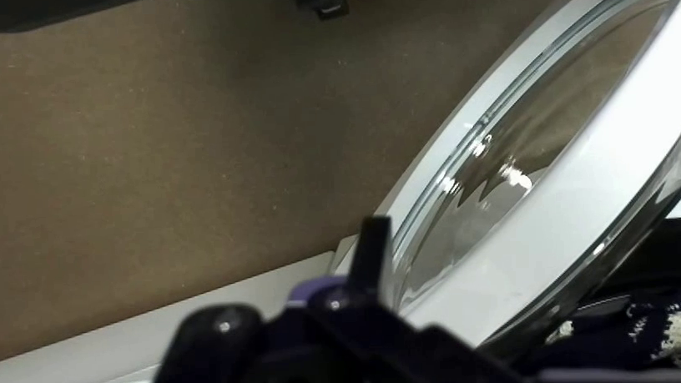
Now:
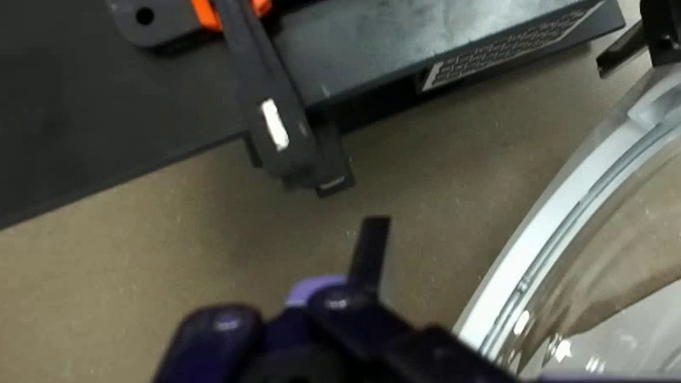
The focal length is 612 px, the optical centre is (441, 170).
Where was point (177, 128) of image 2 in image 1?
out of view
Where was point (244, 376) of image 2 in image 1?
on the gripper
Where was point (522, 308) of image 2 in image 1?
[483, 135]
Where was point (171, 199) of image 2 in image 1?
[176, 12]
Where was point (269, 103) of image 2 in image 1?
out of view
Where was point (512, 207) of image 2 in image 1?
[490, 55]
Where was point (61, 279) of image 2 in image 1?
[75, 74]
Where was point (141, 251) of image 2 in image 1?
[148, 57]
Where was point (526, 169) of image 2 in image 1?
[507, 21]
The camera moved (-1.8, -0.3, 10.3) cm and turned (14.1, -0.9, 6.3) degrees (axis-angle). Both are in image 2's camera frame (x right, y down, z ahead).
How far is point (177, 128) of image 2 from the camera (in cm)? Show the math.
Same point in image 1: out of view, so can't triangulate
Depth by eye ≈ 24.2 cm
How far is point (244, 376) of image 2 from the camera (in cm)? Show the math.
Same point in image 1: it moves with the camera, so can't triangulate
Depth by eye ≈ 10.2 cm
